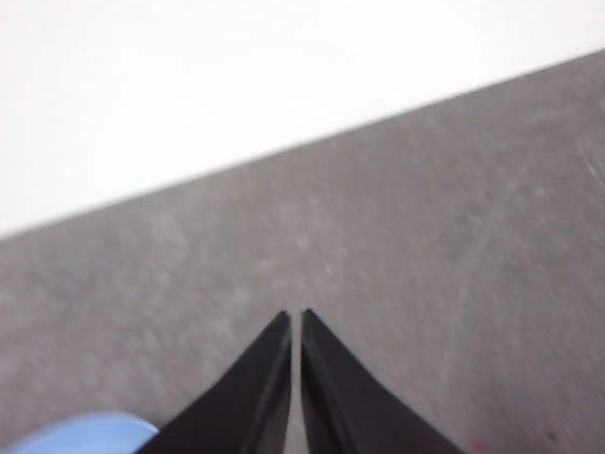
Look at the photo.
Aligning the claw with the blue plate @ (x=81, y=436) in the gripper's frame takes 0.15 meters left and 0.19 meters down.
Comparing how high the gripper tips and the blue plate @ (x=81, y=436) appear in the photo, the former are higher.
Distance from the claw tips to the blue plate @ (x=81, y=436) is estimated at 0.29 meters.
